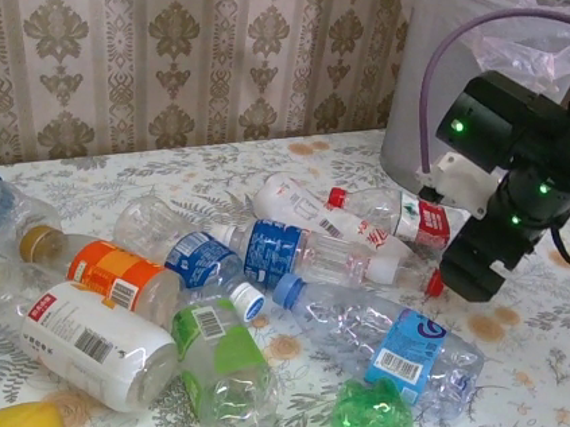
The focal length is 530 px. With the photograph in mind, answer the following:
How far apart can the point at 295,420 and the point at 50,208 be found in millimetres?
311

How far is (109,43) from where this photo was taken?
0.661 meters

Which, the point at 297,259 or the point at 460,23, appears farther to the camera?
the point at 460,23

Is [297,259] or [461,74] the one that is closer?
[297,259]

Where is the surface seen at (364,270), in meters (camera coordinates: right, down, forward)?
(0.085, 0.061, 0.556)

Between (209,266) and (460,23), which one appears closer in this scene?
(209,266)

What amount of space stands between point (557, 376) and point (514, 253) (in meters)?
0.139

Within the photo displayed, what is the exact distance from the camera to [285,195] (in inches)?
24.19

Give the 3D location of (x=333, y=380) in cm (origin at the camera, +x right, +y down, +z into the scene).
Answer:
(4.3, 14.7, 45.6)

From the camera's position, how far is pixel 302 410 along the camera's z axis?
426mm

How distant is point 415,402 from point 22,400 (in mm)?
305

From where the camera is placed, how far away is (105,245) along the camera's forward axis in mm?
471

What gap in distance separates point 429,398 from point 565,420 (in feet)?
0.469

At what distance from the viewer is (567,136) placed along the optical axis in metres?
0.370

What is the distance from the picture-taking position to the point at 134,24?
66.4 cm

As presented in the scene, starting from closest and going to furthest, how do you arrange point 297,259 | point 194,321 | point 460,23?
point 194,321 < point 297,259 < point 460,23

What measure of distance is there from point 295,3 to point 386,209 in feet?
1.123

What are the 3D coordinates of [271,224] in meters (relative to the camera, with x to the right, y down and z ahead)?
(-0.013, 0.011, 0.530)

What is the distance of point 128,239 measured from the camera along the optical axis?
1.689 ft

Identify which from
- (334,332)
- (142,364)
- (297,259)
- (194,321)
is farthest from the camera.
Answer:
(297,259)

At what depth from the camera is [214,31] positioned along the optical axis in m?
0.723

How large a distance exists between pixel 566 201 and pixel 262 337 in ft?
0.938

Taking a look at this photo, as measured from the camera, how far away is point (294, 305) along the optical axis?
1.591 feet
